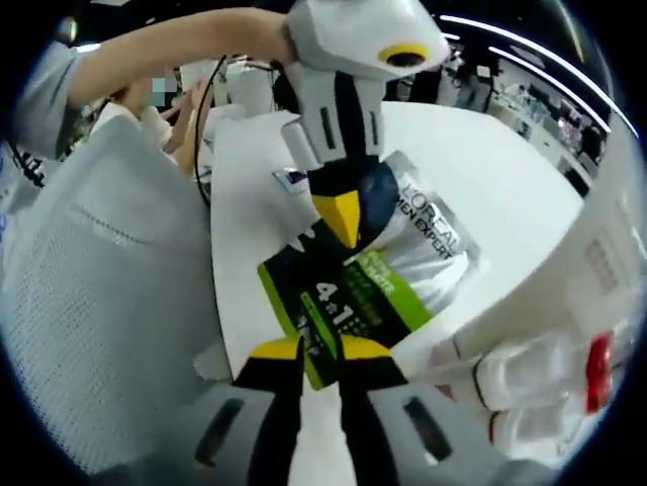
> Please compare pixel <456, 258> and pixel <244, 305> and say which is nearer to the camera.
pixel <456, 258>
> I want to know how far the sachet at <384, 294> is from the camera. Give it in cm.
14.0 centimetres
> Please compare pixel <285, 197> and pixel <249, 312> and say which is nearer to the camera.
pixel <249, 312>
> Depth to pixel <250, 347>, please. Give it in cm.
13.9 centimetres
> Checking: how far is pixel <362, 213> from my camera right now in cm?
15.0 centimetres
> Estimate depth: pixel <372, 327>. Give it in cm.
13.3 centimetres
